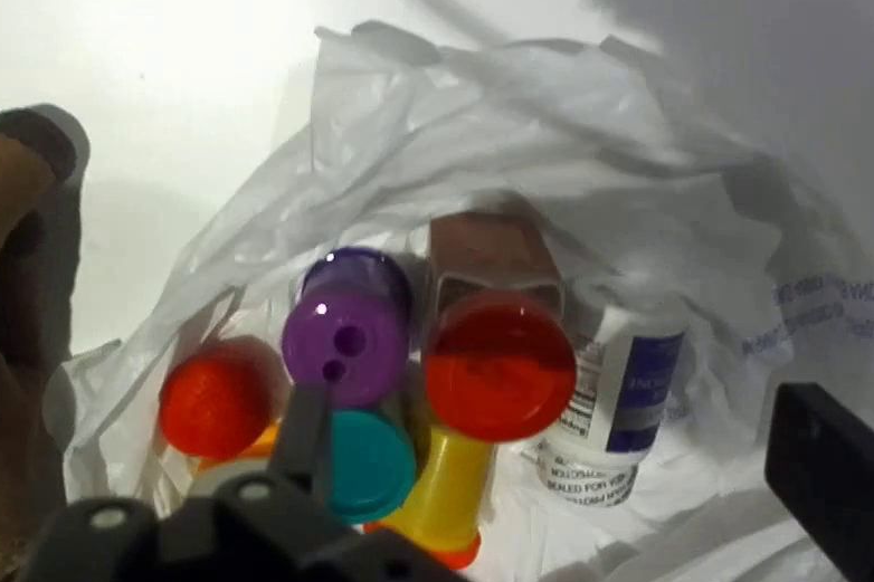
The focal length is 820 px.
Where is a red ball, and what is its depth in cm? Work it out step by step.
Pixel: (217, 402)
Opposite edges: (165, 442), (262, 369)
Size in pixels = √((262 - 165)² + (442 - 369)²) = 121 px
True size ≈ 4.7 cm
Distance from the camera = focal length × true size / size in pixels = 820 × 4.7 / 121 = 31.9 cm
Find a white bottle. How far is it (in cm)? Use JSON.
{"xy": [617, 387], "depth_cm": 30.1}
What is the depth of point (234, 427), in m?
0.32
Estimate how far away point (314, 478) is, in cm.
12.7
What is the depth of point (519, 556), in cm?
38.3
